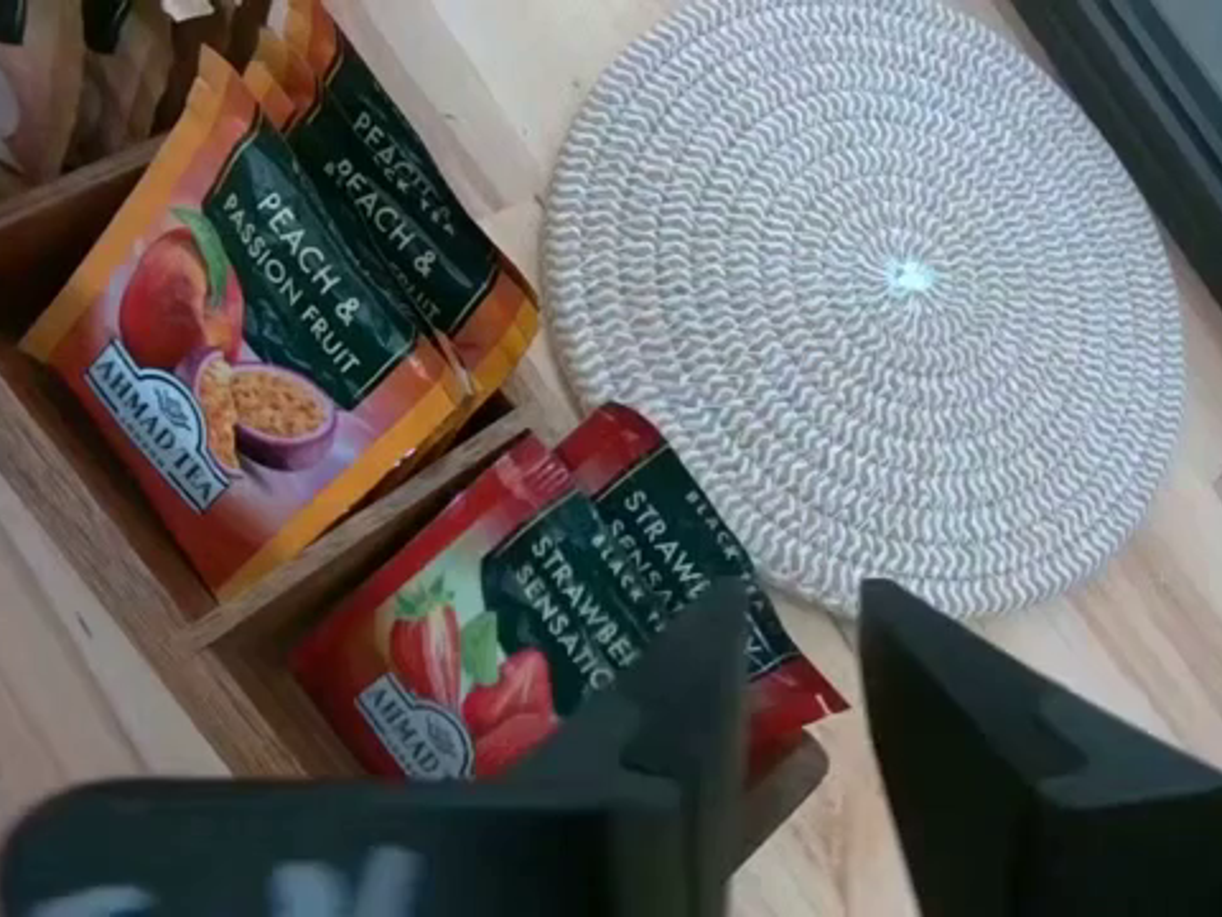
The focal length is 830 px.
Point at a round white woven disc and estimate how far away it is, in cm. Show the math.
Position in the image: (859, 281)
Opposite edges: (623, 55), (1123, 534)
Size in pixels = √((1123 - 623)² + (534 - 55)²) = 692 px
True size ≈ 19.4 cm
Depth = focal length · true size / size in pixels = 830 · 19.4 / 692 = 23.3 cm
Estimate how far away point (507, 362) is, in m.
0.139
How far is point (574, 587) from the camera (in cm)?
13.8
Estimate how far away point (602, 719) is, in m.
0.068
